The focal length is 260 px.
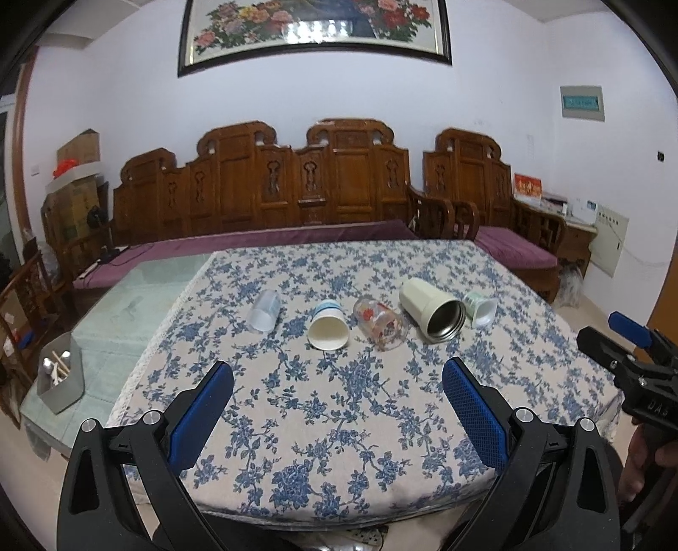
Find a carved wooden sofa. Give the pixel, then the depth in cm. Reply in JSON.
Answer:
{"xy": [330, 186], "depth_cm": 145.9}

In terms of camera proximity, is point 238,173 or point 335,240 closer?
point 335,240

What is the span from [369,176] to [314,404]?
1396mm

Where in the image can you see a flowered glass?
(379, 323)

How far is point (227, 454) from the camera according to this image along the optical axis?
268 millimetres

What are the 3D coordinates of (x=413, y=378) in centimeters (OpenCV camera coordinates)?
(12.1, 14.6, 39.0)

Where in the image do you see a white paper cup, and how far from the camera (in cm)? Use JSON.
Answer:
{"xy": [327, 325], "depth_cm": 43.6}

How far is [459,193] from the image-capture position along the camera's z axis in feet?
4.89

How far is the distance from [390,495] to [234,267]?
71.8 cm

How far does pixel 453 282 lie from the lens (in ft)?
2.17

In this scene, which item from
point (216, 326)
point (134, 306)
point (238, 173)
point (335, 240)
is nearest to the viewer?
point (216, 326)

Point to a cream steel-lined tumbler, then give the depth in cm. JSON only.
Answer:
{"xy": [431, 309], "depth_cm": 42.6}

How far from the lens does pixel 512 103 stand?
1241 mm

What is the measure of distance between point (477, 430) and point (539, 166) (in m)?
2.29

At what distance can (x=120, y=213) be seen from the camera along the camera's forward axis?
1.37 meters

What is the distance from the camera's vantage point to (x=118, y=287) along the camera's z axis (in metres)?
0.68

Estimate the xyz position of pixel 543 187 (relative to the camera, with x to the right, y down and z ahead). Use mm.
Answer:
(1637, -807, 1486)

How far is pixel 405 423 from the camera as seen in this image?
0.32m

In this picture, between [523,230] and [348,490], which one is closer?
[348,490]

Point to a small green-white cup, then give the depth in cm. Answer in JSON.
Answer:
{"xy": [480, 306], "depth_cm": 48.4}

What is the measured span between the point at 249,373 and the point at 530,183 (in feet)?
6.90

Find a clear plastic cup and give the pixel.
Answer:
(264,310)

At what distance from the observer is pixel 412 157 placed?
4.801ft
